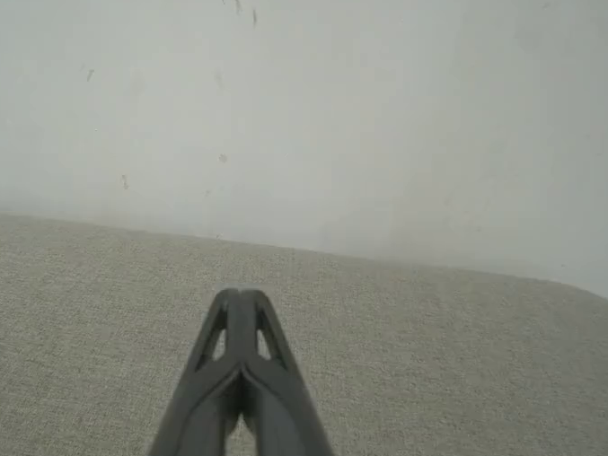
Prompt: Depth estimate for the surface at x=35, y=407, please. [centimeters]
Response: 23.2 cm or so.

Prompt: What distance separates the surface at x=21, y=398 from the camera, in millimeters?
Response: 234 mm.

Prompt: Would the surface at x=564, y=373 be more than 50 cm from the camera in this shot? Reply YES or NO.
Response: NO.

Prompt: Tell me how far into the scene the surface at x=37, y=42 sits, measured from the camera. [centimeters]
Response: Somewhere near 44.2 cm.

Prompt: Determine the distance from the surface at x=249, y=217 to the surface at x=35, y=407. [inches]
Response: It's about 13.9 in.

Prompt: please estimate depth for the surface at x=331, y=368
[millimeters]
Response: 301 mm.

